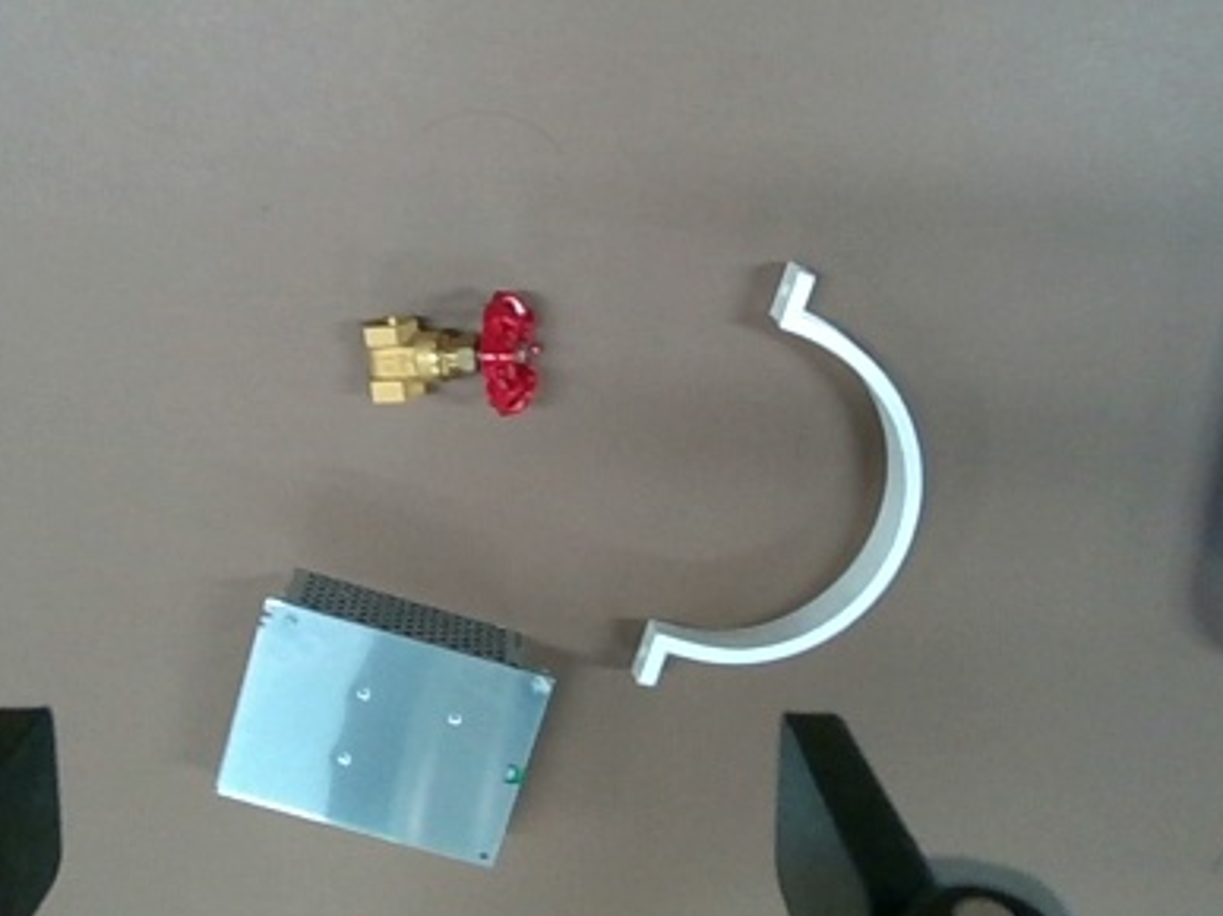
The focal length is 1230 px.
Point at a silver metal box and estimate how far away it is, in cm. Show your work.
Location: (390, 712)
Opposite edges: (247, 678), (527, 755)
Size in pixels = sqrt((527 - 247)**2 + (755 - 678)**2) = 290 px
Actual size ~ 12.8 cm
Distance = focal length * actual size / size in pixels = 1230 * 12.8 / 290 = 54.3 cm
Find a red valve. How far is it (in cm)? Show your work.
Location: (507, 342)
Opposite edges: (508, 292), (508, 415)
Size in pixels = 415 - 292 = 123 px
Actual size ~ 5.1 cm
Distance = focal length * actual size / size in pixels = 1230 * 5.1 / 123 = 51.0 cm
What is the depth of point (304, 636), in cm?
53.1
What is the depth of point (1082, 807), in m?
0.585
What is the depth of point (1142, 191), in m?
0.530
